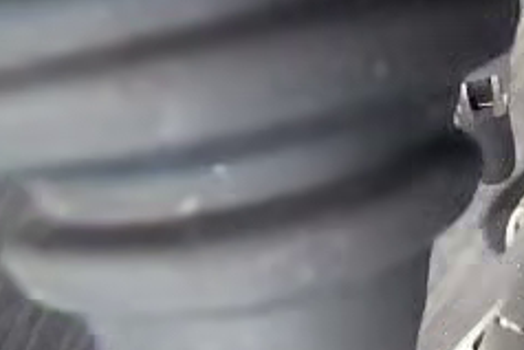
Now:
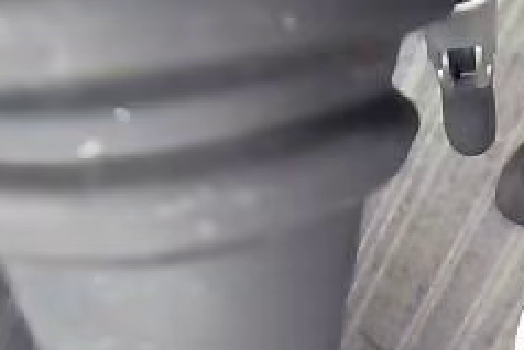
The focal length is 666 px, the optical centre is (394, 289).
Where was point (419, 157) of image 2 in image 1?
hidden
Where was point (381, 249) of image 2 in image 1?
out of view
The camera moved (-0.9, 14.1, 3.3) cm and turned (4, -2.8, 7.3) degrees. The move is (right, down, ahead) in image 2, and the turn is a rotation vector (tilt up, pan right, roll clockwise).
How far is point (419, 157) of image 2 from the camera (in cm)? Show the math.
In image 1: hidden, so can't triangulate
Depth ≈ 55.0 cm
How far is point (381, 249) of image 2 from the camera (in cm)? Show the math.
In image 1: out of view, so can't triangulate
Depth ≈ 56.8 cm
